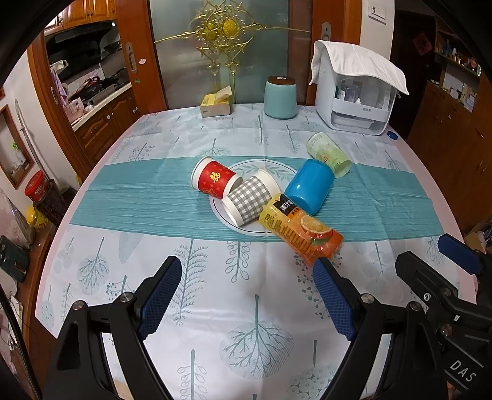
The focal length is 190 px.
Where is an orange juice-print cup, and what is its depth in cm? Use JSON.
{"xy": [303, 231], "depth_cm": 25.1}
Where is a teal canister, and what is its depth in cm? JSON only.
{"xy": [280, 97], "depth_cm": 50.9}
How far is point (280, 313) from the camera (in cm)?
23.3
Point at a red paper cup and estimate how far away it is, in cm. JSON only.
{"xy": [215, 180], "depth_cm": 32.1}
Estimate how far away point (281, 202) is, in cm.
27.6
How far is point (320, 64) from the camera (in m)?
0.435
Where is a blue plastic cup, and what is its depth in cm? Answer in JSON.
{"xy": [309, 191], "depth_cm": 30.1}
